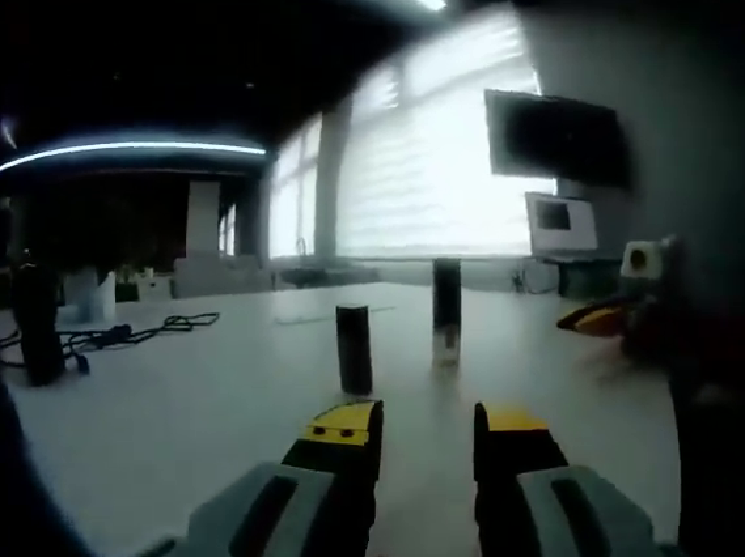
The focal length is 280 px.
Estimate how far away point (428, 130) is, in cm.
166.9
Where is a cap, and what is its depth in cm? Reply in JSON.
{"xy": [354, 348], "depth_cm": 23.0}
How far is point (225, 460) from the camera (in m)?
0.12
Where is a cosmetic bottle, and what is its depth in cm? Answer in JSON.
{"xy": [445, 311], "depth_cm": 30.3}
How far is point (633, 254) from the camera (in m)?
0.27
